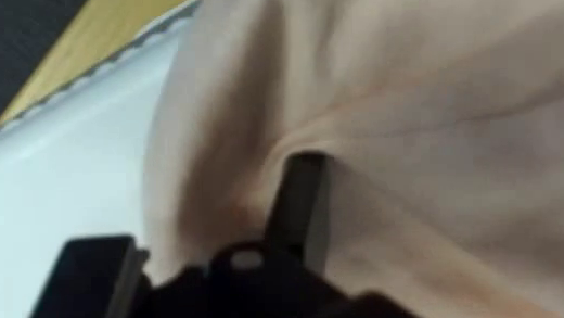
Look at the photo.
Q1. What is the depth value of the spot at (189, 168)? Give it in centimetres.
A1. 14.5 centimetres.

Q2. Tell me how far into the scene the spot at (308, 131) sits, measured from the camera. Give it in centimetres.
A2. 14.7 centimetres.

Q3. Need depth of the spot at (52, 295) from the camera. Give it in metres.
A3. 0.112 metres.

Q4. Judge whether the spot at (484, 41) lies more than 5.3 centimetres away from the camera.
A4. Yes.

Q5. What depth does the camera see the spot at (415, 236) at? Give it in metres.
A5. 0.150 metres.

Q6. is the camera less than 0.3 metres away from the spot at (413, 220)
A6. Yes.

